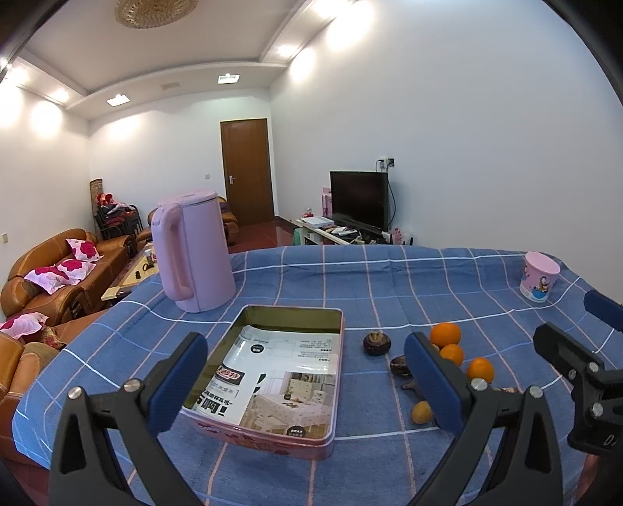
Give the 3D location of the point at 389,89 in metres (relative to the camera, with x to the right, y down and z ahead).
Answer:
(0.646, -1.341, 1.358)

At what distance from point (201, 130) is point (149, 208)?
166.7cm

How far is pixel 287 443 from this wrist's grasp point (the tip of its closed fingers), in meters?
0.118

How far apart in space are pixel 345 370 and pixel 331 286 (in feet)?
0.701

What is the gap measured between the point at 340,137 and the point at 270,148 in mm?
2404

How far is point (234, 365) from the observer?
289mm

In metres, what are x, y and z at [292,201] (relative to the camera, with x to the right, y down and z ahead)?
(-0.192, -1.036, 3.723)

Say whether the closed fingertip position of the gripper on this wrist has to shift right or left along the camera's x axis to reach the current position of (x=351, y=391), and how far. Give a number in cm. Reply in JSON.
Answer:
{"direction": "right", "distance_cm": 5.5}

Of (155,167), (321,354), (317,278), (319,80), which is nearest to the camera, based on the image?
(321,354)

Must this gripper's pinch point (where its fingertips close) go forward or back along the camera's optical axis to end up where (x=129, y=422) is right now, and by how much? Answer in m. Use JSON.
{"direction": "back", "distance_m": 0.087}

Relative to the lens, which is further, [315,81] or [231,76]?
[231,76]

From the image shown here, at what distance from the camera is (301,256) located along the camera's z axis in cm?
51.8

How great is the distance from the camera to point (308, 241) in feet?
8.245

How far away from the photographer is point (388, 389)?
24.2 cm

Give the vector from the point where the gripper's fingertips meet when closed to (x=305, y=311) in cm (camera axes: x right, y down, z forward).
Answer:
(0.1, 3.1, 21.0)

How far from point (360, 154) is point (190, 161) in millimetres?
3114

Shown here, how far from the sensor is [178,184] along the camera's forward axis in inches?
141.50

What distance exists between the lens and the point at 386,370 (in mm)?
269

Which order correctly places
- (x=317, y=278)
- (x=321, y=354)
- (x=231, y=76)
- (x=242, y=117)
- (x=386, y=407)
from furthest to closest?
(x=242, y=117)
(x=231, y=76)
(x=317, y=278)
(x=321, y=354)
(x=386, y=407)

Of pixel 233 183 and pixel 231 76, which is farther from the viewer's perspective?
pixel 233 183

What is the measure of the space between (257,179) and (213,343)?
14.106 ft

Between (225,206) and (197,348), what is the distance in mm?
3697

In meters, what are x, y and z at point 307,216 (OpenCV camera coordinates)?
(0.026, -0.541, 2.593)

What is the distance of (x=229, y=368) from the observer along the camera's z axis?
0.922 ft

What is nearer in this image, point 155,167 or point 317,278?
point 317,278

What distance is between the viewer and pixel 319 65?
2.029 m

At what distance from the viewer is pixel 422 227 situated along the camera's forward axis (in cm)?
150.3
